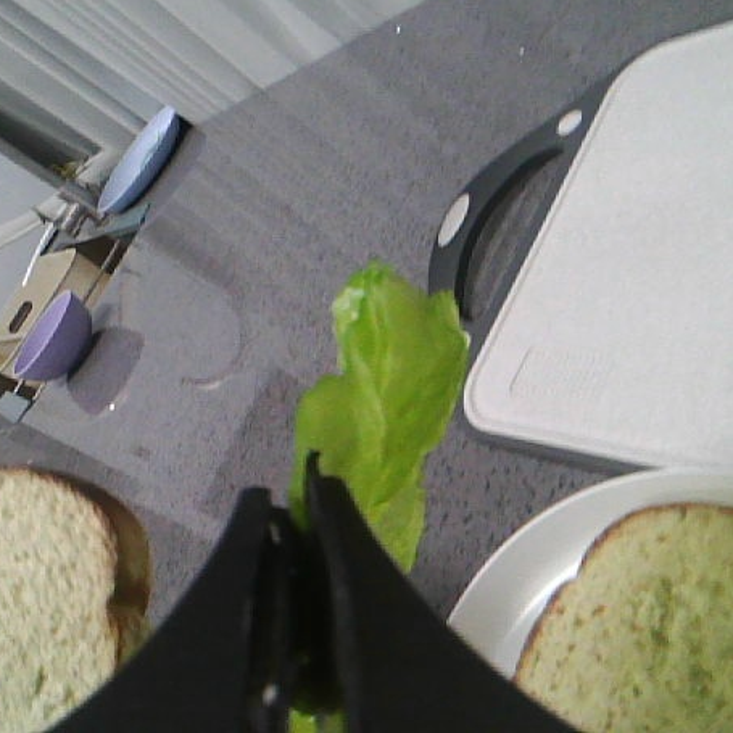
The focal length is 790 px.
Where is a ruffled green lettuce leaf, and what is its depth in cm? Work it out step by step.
Location: (390, 395)
Opposite edges: (304, 394), (444, 431)
Apparent span = sqrt((444 - 304)^2 + (431 - 394)^2) = 145 px
Real span: about 2.5 cm
Depth = focal length * real span / apparent span = 790 * 2.5 / 145 = 13.6 cm
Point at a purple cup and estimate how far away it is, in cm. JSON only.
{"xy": [57, 332], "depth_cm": 99.9}
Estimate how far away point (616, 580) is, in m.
0.259
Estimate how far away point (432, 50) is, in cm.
67.8
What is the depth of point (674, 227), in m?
0.351
